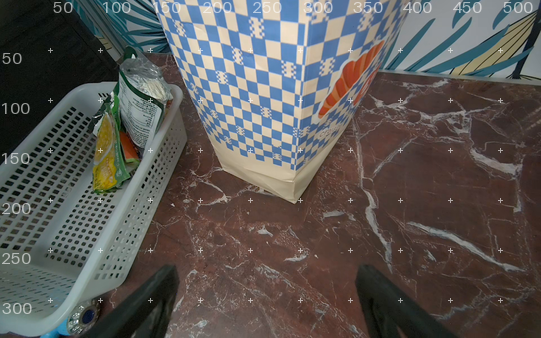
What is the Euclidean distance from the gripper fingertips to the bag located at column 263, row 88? About 0.13 m.
